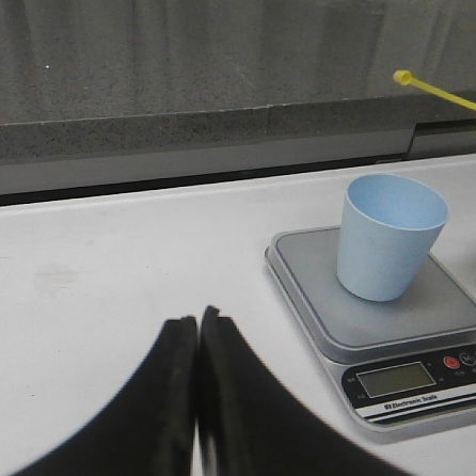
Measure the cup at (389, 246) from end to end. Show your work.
Actual size ≈ 9.9 cm
Endpoints: (382, 301), (400, 176)
Size in the image = √((400 - 382)² + (301 - 176)²) = 126 px
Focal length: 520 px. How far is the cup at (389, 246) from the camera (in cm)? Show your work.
Distance from the camera = focal length × actual size / size in the image = 520 × 9.9 / 126 = 40.9 cm
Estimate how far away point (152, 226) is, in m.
0.545
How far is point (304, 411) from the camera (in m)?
0.075
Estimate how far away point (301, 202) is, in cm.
59.8
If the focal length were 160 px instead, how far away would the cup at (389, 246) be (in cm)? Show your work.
Distance from the camera = focal length × actual size / size in the image = 160 × 9.9 / 126 = 12.6 cm
